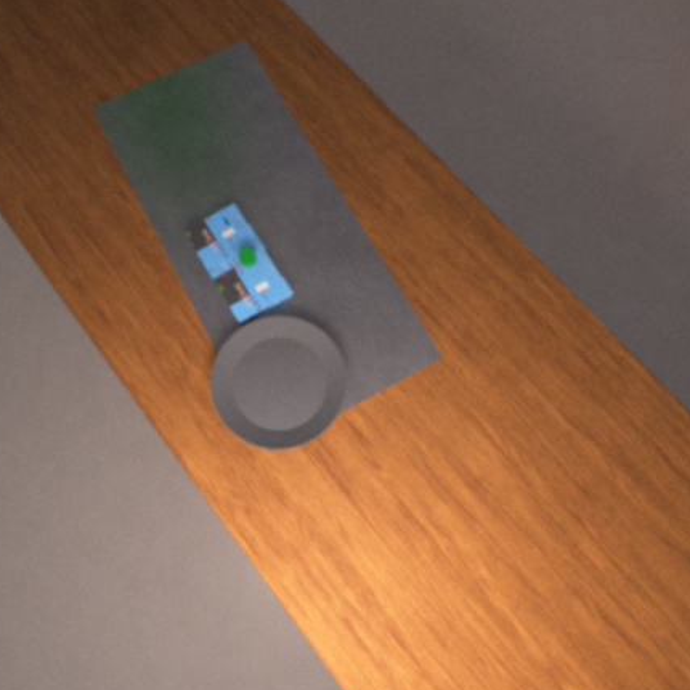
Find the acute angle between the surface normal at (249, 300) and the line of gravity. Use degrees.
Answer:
Approx. 0 degrees
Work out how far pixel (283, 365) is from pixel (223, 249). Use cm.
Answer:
Approx. 20.0 centimetres
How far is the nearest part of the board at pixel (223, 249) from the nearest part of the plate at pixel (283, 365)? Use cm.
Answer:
Approx. 1.5 centimetres
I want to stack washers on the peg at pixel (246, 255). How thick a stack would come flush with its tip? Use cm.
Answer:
Approx. 1.5 centimetres
